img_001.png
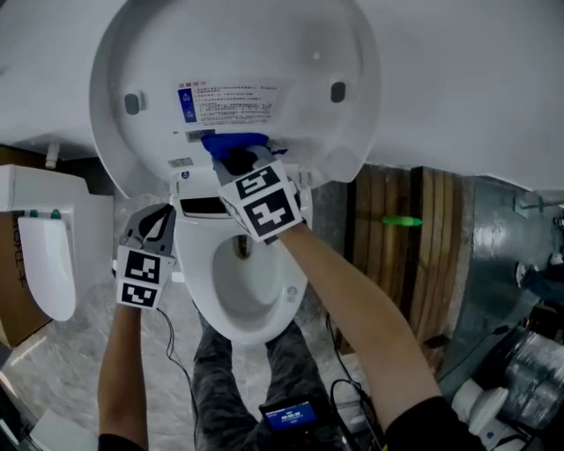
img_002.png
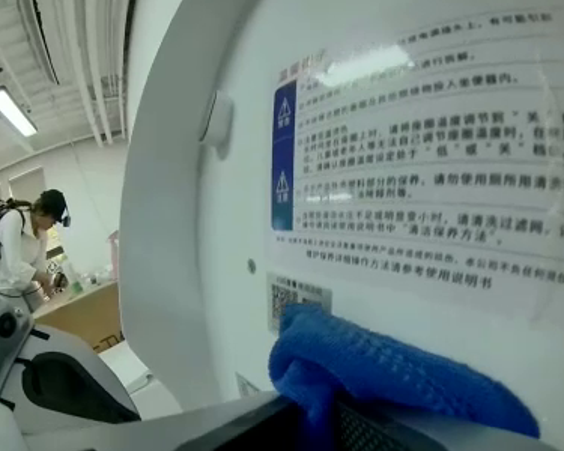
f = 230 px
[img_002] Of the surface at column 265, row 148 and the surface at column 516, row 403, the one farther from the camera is the surface at column 265, row 148.
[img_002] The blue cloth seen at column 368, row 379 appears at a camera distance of 2.9 in.
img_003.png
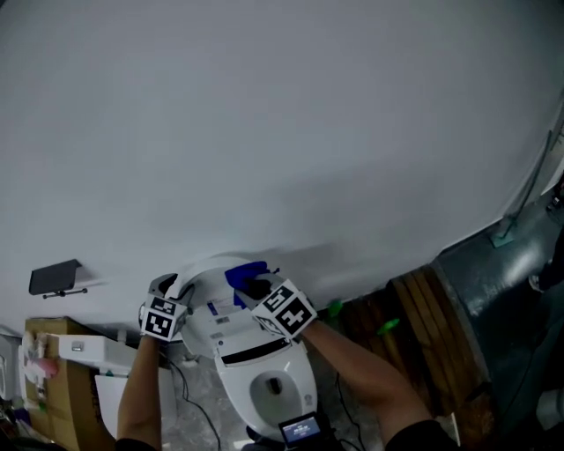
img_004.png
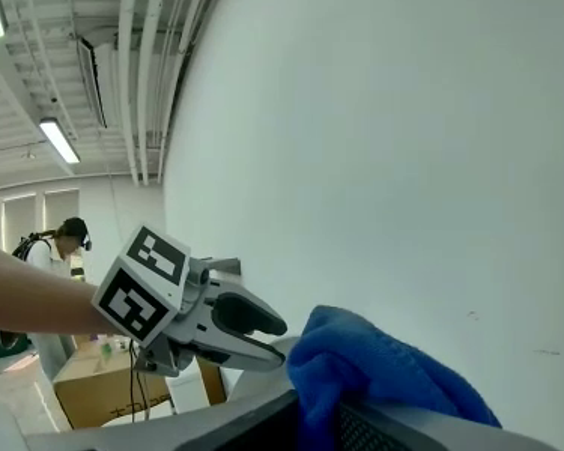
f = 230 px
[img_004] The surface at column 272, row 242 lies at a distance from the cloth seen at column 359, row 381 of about 14.9 in.
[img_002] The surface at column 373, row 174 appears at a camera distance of 3.2 in.
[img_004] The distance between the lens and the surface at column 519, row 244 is 4.6 in.
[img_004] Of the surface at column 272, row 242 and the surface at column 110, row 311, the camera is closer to the surface at column 110, row 311.
